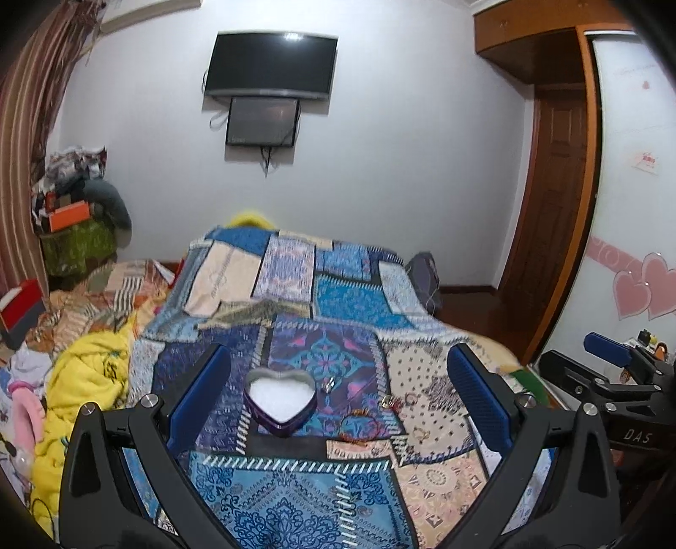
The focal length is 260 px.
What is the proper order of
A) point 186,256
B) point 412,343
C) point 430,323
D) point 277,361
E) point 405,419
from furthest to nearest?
1. point 186,256
2. point 430,323
3. point 412,343
4. point 277,361
5. point 405,419

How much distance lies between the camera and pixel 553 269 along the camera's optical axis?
144.2 centimetres

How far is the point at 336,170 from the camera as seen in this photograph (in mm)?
1497

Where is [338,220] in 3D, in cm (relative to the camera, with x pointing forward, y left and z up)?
(163.3, 0.2, 32.7)

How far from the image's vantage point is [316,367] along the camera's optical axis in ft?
1.30

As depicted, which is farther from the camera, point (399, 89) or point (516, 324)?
point (516, 324)

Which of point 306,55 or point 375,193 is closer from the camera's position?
point 306,55

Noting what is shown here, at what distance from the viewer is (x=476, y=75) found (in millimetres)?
1335

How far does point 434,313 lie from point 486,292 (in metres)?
0.95

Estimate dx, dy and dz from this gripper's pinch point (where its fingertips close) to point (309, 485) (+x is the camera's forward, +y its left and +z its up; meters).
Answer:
(0.080, 0.031, -0.198)

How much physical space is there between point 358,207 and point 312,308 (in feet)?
3.74

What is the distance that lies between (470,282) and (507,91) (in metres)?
1.75

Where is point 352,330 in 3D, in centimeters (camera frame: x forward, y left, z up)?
(49.7, -2.6, -11.4)

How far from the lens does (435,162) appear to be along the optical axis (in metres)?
1.59

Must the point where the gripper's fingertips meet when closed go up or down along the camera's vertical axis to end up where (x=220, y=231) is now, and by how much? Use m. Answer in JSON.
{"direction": "up", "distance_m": 0.176}

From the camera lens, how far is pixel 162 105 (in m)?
1.07

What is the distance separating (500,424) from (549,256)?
210.6cm

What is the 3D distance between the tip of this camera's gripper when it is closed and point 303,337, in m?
0.33

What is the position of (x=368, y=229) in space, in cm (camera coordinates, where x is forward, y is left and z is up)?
(169.9, -19.3, 28.4)

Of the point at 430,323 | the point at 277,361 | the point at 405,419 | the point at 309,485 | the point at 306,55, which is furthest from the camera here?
the point at 306,55

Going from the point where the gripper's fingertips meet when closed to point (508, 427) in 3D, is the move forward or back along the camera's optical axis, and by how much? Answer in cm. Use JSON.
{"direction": "back", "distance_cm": 7.2}

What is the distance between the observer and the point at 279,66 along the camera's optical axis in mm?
1091

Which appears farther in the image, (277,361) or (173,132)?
(173,132)

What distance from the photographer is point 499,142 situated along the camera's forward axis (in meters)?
1.60

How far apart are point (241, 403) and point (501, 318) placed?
2.13 m

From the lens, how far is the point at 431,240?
183.8cm

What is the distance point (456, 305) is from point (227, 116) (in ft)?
6.89
